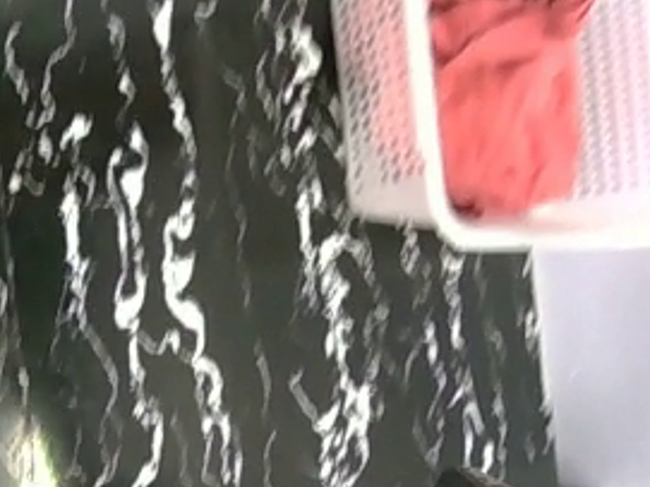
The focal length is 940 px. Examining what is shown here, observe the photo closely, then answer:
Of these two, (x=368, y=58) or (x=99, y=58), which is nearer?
(x=99, y=58)

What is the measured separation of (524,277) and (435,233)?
0.13 m

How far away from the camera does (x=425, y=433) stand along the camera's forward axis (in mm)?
741

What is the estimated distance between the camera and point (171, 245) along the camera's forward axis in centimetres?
58.4

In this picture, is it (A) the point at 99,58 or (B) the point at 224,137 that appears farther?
(B) the point at 224,137

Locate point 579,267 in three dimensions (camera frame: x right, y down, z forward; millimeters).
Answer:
(236, 26, 928)

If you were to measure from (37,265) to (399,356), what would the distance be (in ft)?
1.04

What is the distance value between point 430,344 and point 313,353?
132 millimetres

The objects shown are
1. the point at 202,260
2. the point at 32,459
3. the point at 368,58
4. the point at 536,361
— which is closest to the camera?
the point at 32,459

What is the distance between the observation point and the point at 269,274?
0.64 metres

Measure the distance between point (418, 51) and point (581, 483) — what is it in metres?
0.51

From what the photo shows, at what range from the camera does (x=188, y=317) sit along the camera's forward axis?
0.59 m

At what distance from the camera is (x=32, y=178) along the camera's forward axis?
0.52 m

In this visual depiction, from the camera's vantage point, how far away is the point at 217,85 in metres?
0.63

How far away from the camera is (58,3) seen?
54.7 centimetres

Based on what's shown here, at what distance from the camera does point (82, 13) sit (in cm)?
55.9

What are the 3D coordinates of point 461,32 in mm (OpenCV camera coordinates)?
(98, -154, 740)

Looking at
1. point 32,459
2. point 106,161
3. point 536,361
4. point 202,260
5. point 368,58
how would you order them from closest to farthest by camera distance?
point 32,459 → point 106,161 → point 202,260 → point 368,58 → point 536,361

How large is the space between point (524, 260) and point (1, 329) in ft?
1.68

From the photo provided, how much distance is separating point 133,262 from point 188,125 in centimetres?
10.1

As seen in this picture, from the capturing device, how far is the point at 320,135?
0.69 m

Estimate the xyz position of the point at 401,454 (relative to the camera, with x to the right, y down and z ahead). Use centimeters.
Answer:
(5.8, 16.2, 71.8)

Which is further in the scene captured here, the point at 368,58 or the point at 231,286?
the point at 368,58
